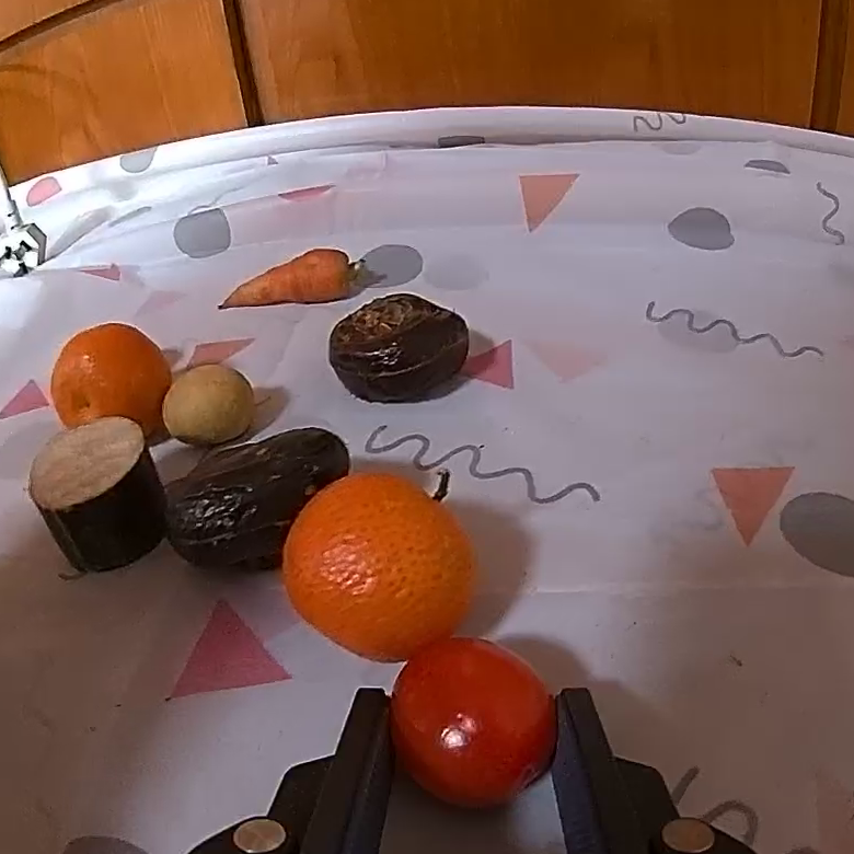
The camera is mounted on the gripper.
Of the red tomato located at <475, 724> and the cut dark cylinder located at <92, 477>, which sits deeper in the scene?
Comparing the red tomato located at <475, 724> with the cut dark cylinder located at <92, 477>, the object at greater depth is the cut dark cylinder.
Is the smaller orange located at <111, 368> nearer to the camera than the carrot located at <323, 275>, or the other way round?
When the carrot located at <323, 275> and the smaller orange located at <111, 368> are compared by distance to the camera, the closer is the smaller orange.
Estimate how far from the lens the small pale fruit located at <208, 408> is.
From the viewpoint of this photo, the small pale fruit located at <208, 408> is 18 centimeters away.
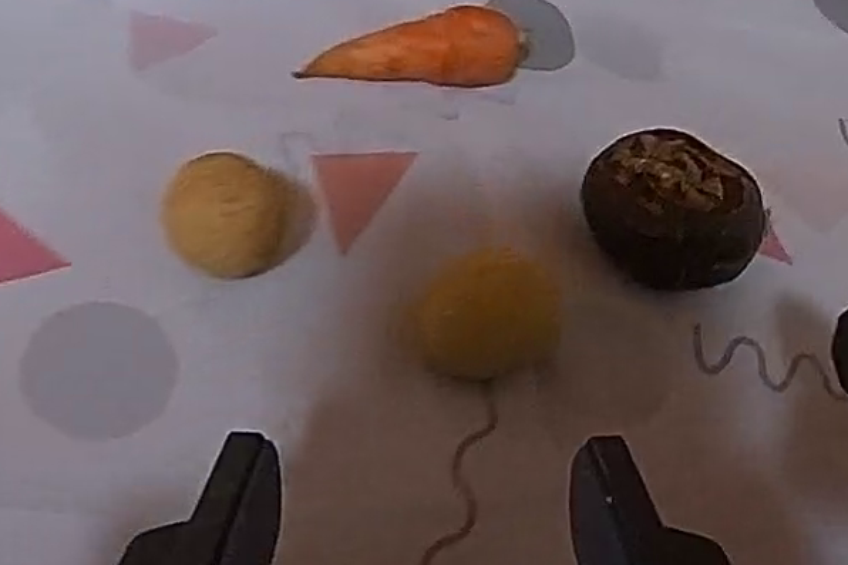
Of the tan round fruit located at <218, 212> and the dark brown fruit located at <677, 212>, which sits deeper in the scene?
Comparing the tan round fruit located at <218, 212> with the dark brown fruit located at <677, 212>, the object at greater depth is the dark brown fruit.
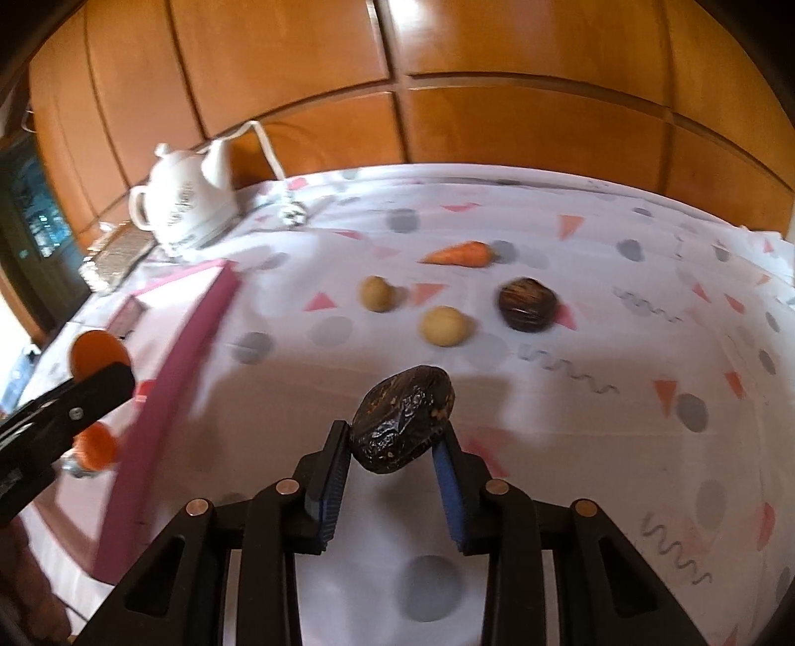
Of the dark wrinkled fruit located at <404, 413> and the carrot located at <467, 254>, which sits deeper in the scene?
Comparing the dark wrinkled fruit located at <404, 413> with the carrot located at <467, 254>, the object at greater depth is the carrot.
